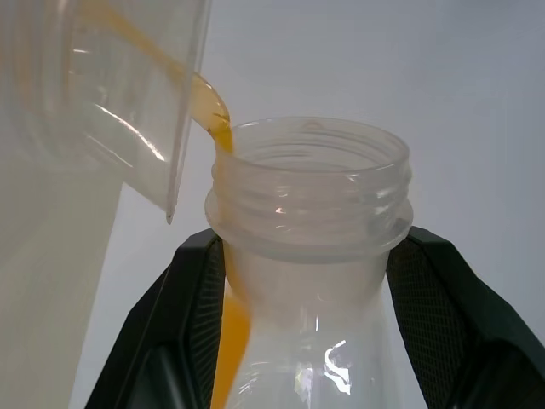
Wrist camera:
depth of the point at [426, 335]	7.2 cm
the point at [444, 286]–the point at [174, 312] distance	5.2 cm
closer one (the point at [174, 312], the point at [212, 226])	The point at [174, 312]
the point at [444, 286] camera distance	6.5 cm
